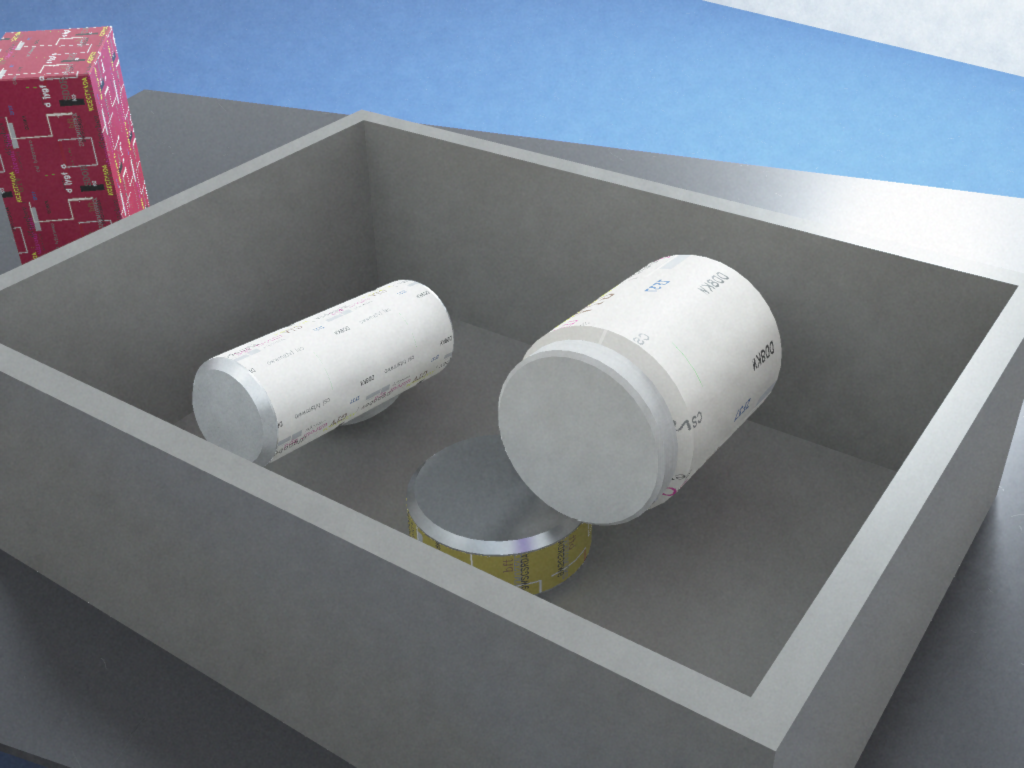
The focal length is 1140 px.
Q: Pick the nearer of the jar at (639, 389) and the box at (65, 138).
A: Closer: the jar
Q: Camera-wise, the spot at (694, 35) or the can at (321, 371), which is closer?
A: Looks like the can at (321, 371).
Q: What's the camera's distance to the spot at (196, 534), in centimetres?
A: About 42.1 cm.
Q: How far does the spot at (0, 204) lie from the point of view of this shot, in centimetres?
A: The spot at (0, 204) sits about 87.1 cm away.
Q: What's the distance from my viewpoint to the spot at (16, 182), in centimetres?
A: Somewhere near 67.5 cm.
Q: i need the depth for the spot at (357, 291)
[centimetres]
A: About 72.0 cm.
